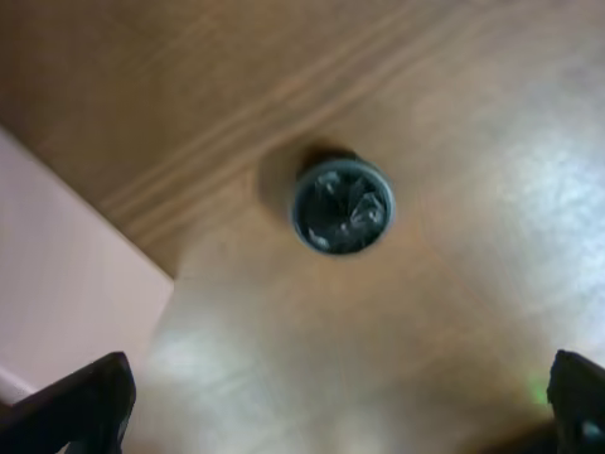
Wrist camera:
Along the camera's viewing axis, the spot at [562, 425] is 8.5 cm out.
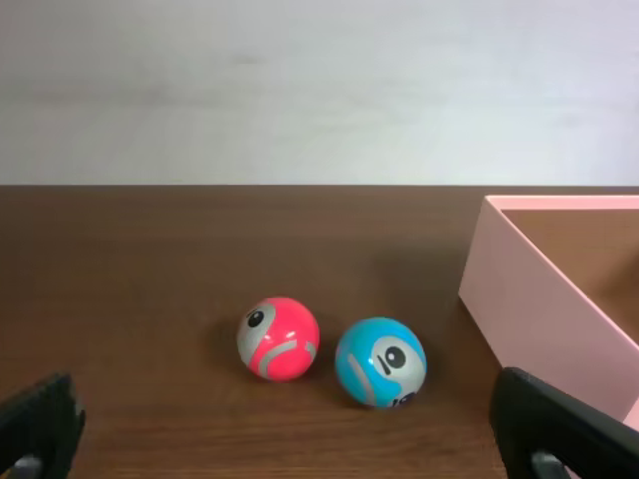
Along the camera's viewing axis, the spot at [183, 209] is 54.2 cm out.
